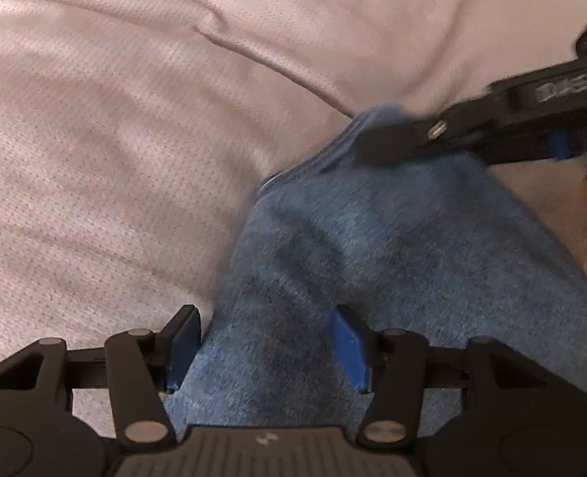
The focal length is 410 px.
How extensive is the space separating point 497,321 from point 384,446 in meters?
0.129

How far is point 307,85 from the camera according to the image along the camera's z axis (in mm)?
235

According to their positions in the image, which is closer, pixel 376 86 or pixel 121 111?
pixel 121 111

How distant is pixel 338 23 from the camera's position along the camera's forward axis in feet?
0.832

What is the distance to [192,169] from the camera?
7.50 inches

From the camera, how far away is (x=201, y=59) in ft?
0.686

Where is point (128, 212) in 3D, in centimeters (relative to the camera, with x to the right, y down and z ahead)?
(-7.4, -1.1, 17.3)

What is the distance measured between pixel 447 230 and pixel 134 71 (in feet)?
0.573

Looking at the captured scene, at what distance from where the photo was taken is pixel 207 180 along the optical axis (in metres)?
0.192

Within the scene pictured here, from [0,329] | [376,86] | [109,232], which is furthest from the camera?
[376,86]

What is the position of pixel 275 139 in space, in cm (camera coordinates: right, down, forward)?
(-0.9, -5.3, 21.4)

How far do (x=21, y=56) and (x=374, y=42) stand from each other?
0.228 m

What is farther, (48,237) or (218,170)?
(218,170)

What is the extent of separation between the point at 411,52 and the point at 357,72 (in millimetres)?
58

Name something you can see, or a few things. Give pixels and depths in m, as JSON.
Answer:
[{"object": "blue denim garment", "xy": [414, 283], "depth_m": 0.169}, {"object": "pale quilted bedcover", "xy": [69, 97], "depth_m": 0.172}]

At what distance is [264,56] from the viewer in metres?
0.228

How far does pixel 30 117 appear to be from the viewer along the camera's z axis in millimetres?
160

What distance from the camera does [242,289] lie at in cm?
16.4
